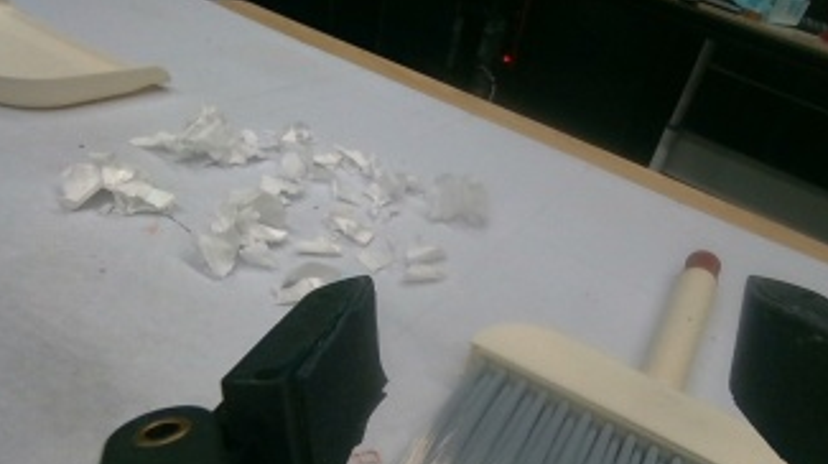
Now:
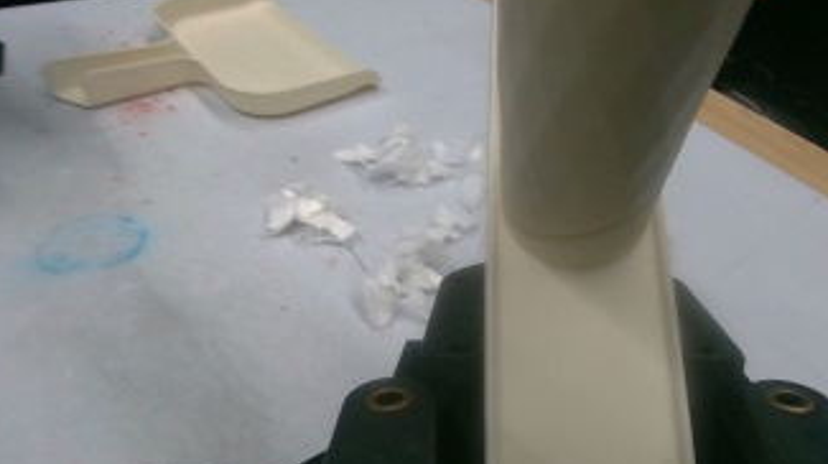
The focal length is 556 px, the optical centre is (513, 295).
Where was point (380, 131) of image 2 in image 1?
[181, 121]
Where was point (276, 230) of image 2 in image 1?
[75, 204]
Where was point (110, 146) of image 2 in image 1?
out of view
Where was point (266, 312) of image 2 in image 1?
[80, 275]
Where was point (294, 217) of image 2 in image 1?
[99, 186]
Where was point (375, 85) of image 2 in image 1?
[163, 86]
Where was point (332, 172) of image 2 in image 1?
[131, 155]
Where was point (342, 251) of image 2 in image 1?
[162, 220]
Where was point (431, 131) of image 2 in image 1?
[237, 123]
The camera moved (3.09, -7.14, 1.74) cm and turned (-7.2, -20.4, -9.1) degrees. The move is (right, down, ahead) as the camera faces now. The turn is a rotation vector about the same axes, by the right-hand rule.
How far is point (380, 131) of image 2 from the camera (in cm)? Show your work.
In image 1: (181, 121)
Lens distortion: small
Corrected for the turn = (181, 121) rotated by (7.2, 20.4, 9.1) degrees = (433, 35)
Disparity in y = 35 - 131 = -96 px
Pixels from centre = 35 - 295 = -260 px
Depth = (focal length * move down - pixels from centre * move ahead) / disparity = (556 * (-7.14) - (-260) * 1.74) / (-96) = (-3969.84 - (-452.4)) / (-96) = -3517.44 / (-96) = 36.6 cm
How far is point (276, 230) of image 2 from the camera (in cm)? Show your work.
In image 1: (75, 204)
Lens distortion: small
Corrected for the turn = (75, 204) rotated by (7.2, 20.4, 9.1) degrees = (346, 108)
Disparity in y = 108 - 230 = -122 px
Pixels from centre = 108 - 295 = -187 px
Depth = (focal length * move down - pixels from centre * move ahead) / disparity = (556 * (-7.14) - (-187) * 1.74) / (-122) = (-3969.84 - (-325.38)) / (-122) = -3644.46 / (-122) = 29.9 cm
